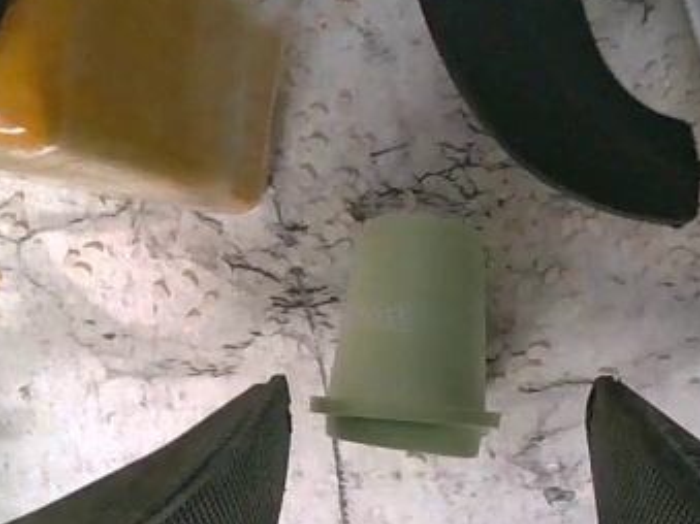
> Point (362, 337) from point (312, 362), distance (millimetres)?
39 mm
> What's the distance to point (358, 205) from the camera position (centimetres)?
17.9 cm
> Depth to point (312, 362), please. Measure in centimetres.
18.2 cm
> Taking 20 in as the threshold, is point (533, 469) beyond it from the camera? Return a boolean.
false
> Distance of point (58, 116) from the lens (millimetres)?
105 mm
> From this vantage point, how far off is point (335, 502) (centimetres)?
18.2 cm
